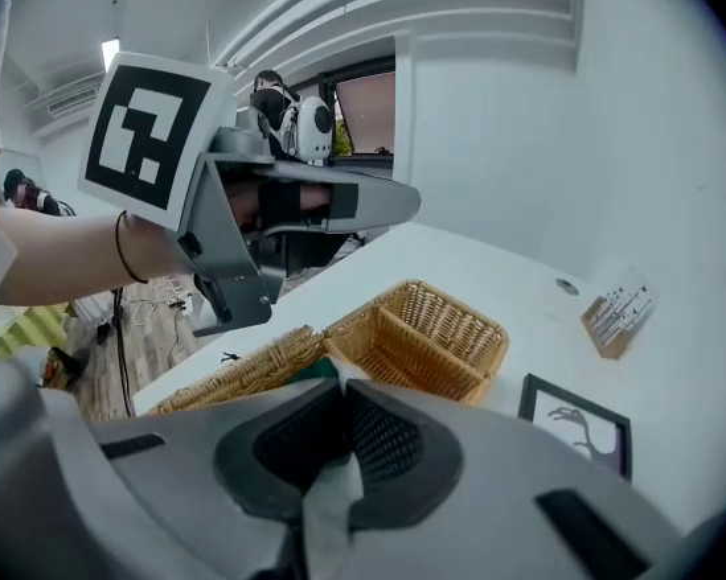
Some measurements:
Now determine: pixel (277,329) or pixel (315,342), which is farther from the camera? -> pixel (277,329)
Estimate the distance between the camera and pixel (266,320). Give it in centimeters. Round it. Don't use digits. -> fourteen centimetres
Compare the depth of pixel (365,124) and pixel (324,305). Which is farther? -> pixel (365,124)
what depth is pixel (389,300) at
Give it in centimeters. Round it. Don't use digits. -> twenty-three centimetres
